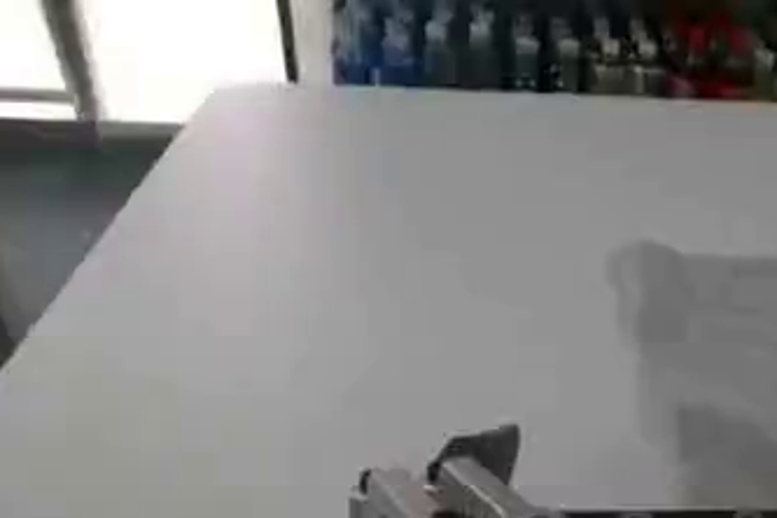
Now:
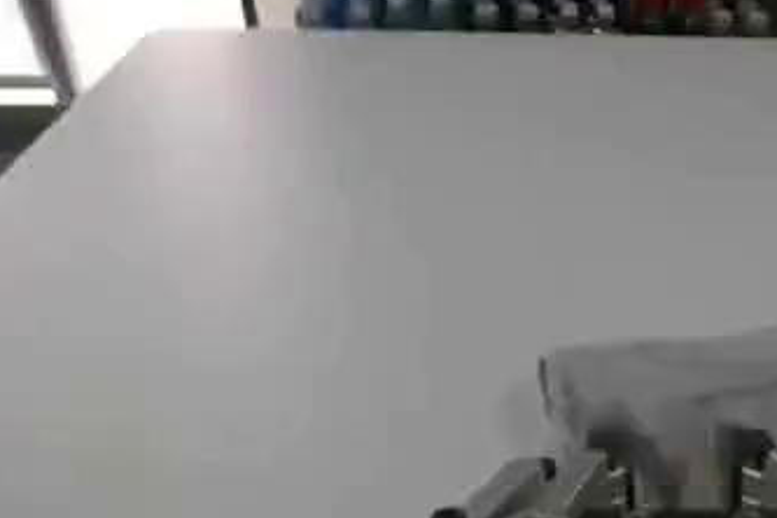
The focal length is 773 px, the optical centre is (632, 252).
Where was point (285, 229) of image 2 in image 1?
[387, 336]
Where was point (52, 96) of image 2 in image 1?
[72, 111]
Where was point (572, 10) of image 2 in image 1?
[613, 47]
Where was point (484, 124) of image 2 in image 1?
[580, 206]
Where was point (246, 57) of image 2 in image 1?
[318, 117]
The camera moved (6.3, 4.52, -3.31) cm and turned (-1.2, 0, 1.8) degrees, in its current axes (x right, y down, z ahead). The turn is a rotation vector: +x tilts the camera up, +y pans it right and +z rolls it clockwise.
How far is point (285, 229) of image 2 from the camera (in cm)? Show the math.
Same point in image 1: (387, 336)
Lens distortion: small
Without the rotation = (387, 336) rotated by (1.2, 0, -1.8) degrees = (390, 327)
Shift in x = 390 − 285 = 105 px
Pixels from centre = 390 − 632 = -242 px
Depth = (focal length × move right − pixels from centre × move ahead) / shift = (773 × 6.3 − (-242) × (-3.31)) / 105 = (4869.9 − 801.02) / 105 = 4068.88 / 105 = 38.8 cm
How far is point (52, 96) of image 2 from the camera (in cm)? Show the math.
Same point in image 1: (72, 111)
Lens distortion: small
Without the rotation = (72, 111) rotated by (1.2, 0, -1.8) degrees = (65, 112)
Shift in y = 112 − 96 = 16 px
Pixels from centre = 112 − 252 = -140 px
Depth = (focal length × move down − pixels from centre × move ahead) / shift = (773 × 4.52 − (-140) × (-3.31)) / 16 = (3493.96 − 463.4) / 16 = 3030.56 / 16 = 189.4 cm
